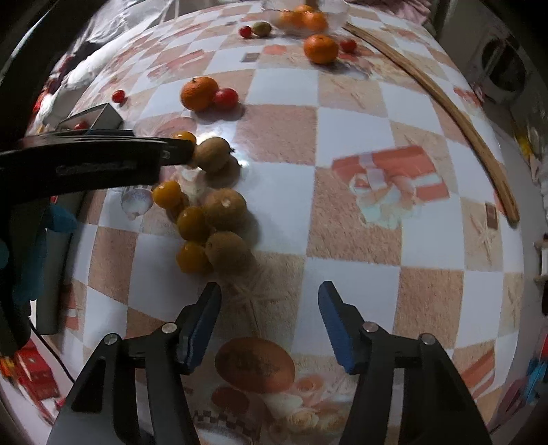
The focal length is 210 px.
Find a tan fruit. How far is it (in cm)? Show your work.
Location: (225, 207)
Endpoints: (204, 209), (246, 209)
Size in pixels = 246 - 204 = 42 px
True size: about 2.5 cm
Distance = focal length * true size / size in pixels = 210 * 2.5 / 42 = 12.5 cm
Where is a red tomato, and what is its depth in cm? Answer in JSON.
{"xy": [225, 99], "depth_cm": 14.9}
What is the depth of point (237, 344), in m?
0.121
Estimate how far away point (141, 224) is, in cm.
15.0
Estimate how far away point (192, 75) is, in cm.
18.8
